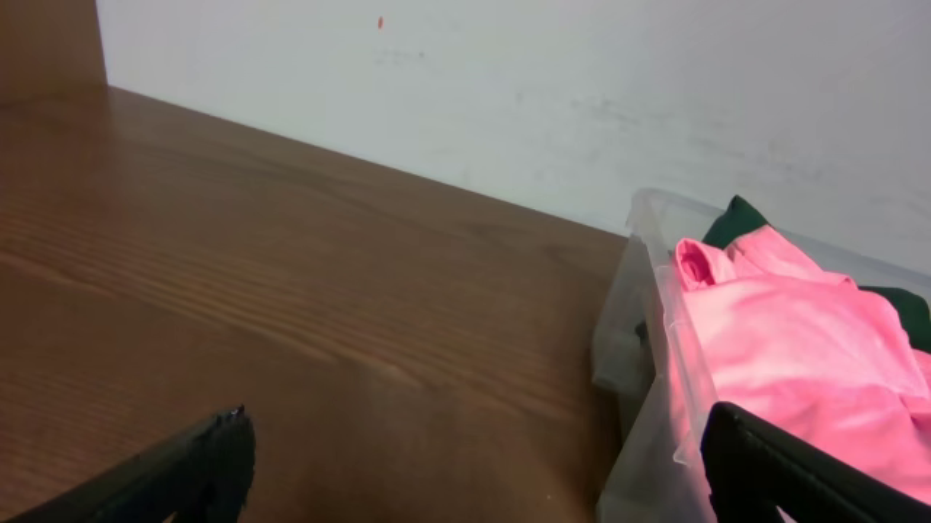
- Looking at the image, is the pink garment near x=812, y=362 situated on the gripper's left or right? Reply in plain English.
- Easy: right.
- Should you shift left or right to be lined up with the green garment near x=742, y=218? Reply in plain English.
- Pretty sure it's right.
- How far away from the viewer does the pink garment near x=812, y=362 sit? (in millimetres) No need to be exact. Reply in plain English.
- 210 millimeters or so.
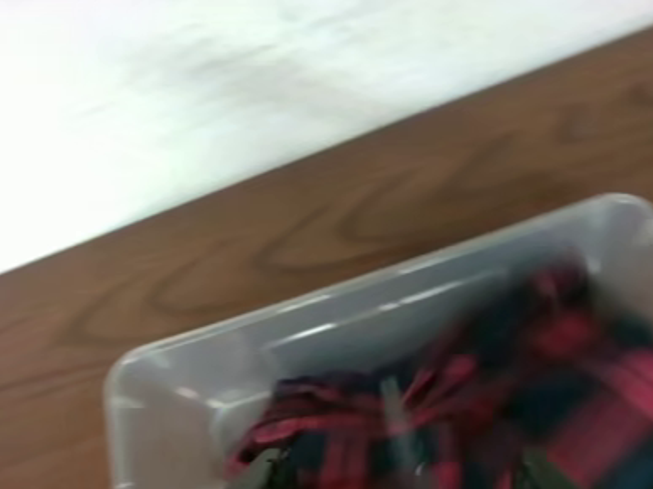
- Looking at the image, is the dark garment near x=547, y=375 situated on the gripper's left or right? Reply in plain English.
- Easy: right.
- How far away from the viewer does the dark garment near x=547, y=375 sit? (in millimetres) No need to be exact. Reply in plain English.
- 347 millimeters or so.
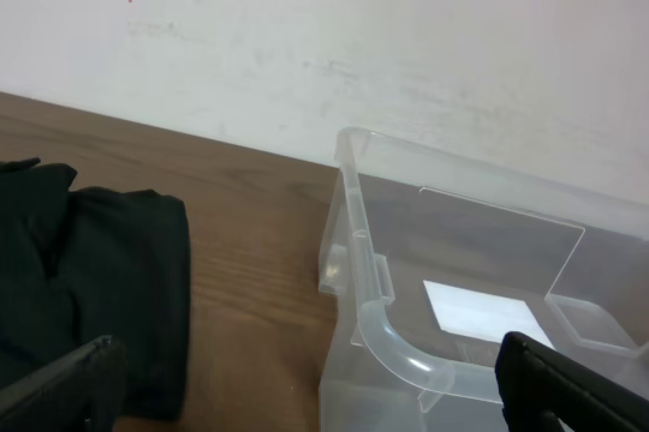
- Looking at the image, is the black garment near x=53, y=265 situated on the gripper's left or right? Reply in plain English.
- Easy: left.
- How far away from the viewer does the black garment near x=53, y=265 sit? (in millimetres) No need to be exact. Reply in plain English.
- 243 millimeters or so.
